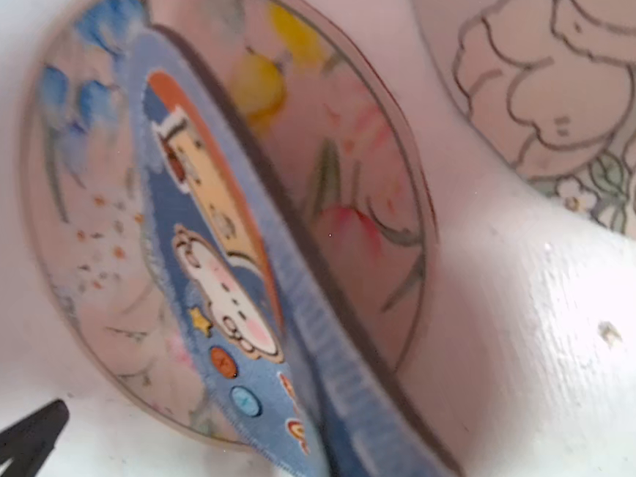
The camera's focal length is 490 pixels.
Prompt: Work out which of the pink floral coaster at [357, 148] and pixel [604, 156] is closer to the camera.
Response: Pixel [604, 156]

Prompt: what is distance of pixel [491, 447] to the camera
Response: 17.3 centimetres

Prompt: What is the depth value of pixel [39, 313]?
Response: 25.3 centimetres

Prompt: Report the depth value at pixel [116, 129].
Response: 19.9 centimetres

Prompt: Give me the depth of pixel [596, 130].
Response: 12.7 centimetres

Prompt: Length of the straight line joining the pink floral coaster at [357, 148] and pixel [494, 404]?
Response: 9.3 centimetres

